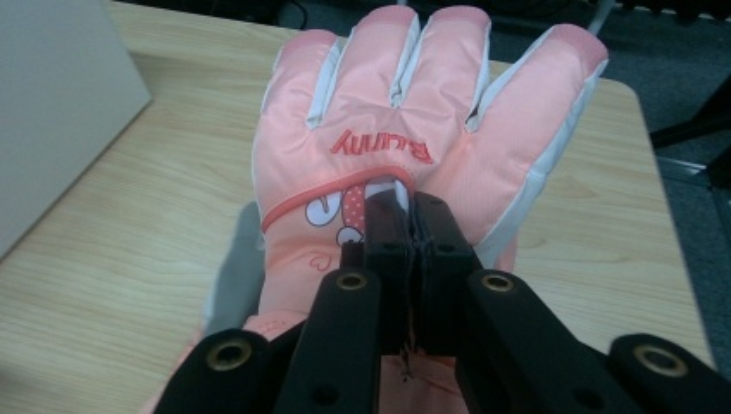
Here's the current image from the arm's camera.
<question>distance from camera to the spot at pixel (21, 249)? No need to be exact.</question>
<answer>approximately 11in</answer>
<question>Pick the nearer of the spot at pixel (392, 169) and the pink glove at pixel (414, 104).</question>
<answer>the spot at pixel (392, 169)</answer>
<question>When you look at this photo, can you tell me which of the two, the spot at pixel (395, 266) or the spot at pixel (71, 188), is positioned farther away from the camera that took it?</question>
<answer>the spot at pixel (71, 188)</answer>
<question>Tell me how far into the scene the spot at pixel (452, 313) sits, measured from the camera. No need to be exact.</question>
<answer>approximately 3in</answer>
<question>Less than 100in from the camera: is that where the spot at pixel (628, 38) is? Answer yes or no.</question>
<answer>yes</answer>
